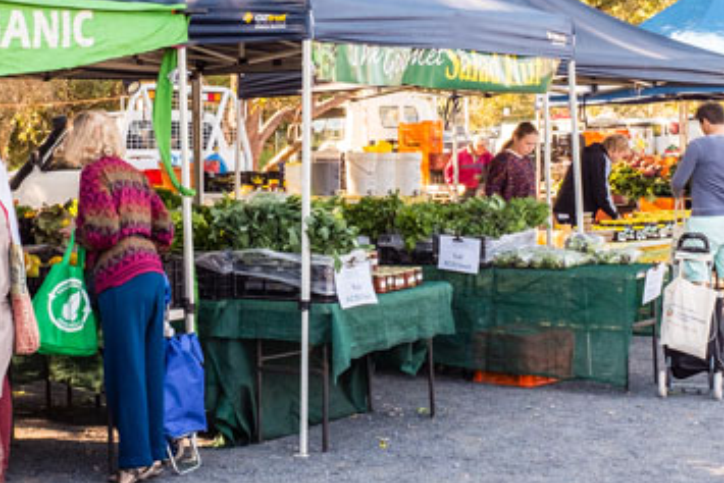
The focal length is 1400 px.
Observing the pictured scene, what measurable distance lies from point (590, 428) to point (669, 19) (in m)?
8.62

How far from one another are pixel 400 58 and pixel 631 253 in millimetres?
2217

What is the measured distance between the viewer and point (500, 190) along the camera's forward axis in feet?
40.4

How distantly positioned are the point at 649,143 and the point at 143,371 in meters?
23.9

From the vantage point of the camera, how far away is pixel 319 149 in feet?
102

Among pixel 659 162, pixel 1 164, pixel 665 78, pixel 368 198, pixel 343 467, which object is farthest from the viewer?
pixel 659 162

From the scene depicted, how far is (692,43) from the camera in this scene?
1499cm

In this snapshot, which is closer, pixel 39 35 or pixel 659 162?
pixel 39 35

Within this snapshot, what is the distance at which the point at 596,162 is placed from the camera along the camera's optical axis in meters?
13.8

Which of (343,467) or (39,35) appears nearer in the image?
(39,35)

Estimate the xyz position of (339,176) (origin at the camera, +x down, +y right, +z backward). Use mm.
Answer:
(-1170, -410, -25068)

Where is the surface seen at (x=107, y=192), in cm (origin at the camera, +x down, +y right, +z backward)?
(-23, -119, -647)

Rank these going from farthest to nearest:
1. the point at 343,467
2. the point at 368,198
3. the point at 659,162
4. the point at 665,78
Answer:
the point at 659,162, the point at 665,78, the point at 368,198, the point at 343,467

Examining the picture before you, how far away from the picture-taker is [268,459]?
24.6 ft

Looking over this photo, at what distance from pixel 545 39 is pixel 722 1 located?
719 centimetres

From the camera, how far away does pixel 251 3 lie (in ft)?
24.0

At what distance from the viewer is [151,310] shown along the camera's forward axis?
6.68 m

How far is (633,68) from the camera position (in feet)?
38.9

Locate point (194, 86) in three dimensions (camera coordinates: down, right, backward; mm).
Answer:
(-1177, -1270, -10536)

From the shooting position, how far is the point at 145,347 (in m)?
6.73

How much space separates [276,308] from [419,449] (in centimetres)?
111

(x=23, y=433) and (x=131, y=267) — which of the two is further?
(x=23, y=433)

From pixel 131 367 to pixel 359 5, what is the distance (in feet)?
7.66
